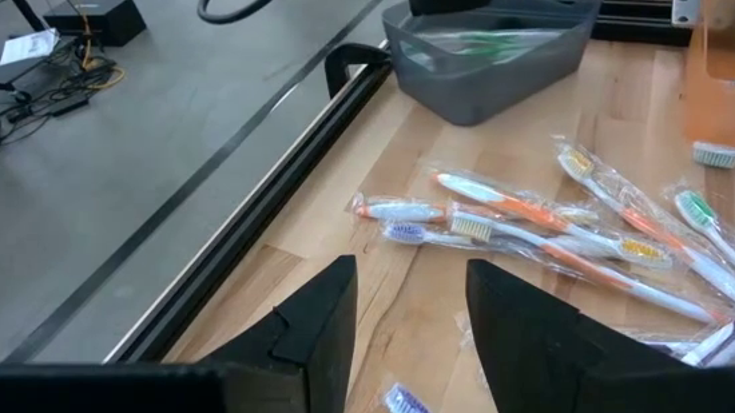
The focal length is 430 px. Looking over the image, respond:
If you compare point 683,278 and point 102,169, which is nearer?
point 683,278

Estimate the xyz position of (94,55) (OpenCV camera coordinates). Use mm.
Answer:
(-1661, -918, 2612)

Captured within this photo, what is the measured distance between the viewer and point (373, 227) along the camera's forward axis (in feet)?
1.16

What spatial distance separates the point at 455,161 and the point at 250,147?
161.2cm

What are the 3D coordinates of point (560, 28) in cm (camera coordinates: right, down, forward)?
(21.7, -20.0, 47.8)

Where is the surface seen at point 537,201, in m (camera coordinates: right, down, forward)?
(0.130, -0.004, 0.329)

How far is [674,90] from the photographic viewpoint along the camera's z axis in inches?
16.23

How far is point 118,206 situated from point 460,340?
1.82m

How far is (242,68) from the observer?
2377mm

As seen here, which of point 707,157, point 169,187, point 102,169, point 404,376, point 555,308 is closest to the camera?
point 555,308

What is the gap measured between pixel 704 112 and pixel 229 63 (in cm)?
245.9

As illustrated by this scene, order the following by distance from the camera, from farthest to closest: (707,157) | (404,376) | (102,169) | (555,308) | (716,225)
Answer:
(102,169) → (707,157) → (716,225) → (404,376) → (555,308)

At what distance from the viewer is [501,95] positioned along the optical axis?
42.0 cm

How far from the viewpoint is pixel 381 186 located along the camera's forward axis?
0.38 meters

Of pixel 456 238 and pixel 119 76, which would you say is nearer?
pixel 456 238

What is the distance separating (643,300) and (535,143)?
0.17m

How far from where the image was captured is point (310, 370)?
2.46 inches

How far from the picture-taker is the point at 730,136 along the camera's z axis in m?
0.34

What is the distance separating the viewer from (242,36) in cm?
265.5

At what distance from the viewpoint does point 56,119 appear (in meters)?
2.29

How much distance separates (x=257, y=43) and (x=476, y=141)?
2455 mm

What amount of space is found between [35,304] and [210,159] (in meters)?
0.80

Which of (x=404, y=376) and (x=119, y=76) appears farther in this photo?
(x=119, y=76)
